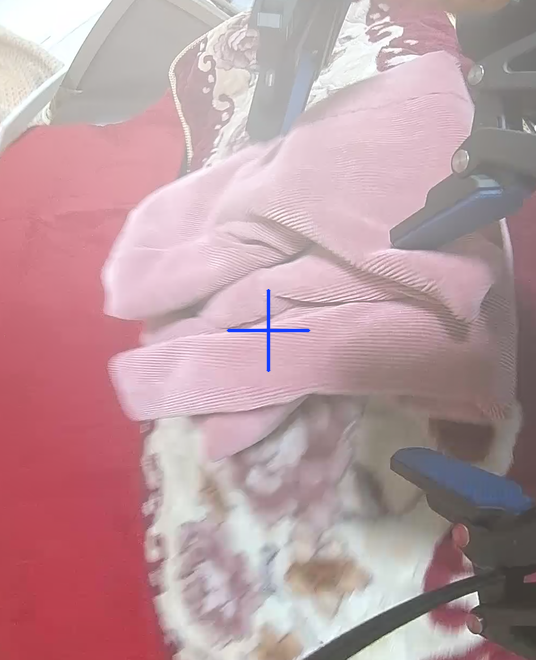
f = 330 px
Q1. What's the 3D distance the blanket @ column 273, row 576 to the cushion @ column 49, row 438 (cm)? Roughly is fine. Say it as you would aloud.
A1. Forty-two centimetres

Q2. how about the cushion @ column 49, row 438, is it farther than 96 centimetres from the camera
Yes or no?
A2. No

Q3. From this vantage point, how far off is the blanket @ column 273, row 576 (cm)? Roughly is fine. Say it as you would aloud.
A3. Twenty-two centimetres

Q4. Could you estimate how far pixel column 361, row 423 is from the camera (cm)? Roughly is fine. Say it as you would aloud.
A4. Nineteen centimetres

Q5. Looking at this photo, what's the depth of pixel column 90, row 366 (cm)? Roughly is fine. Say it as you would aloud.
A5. Forty-eight centimetres

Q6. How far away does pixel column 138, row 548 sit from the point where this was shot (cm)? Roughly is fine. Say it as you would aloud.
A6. Forty centimetres

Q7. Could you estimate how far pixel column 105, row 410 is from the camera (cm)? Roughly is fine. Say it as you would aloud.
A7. Forty-six centimetres

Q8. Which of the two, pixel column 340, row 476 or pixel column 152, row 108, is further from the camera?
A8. Pixel column 152, row 108

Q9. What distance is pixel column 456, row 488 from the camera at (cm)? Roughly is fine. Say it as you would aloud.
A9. Seven centimetres

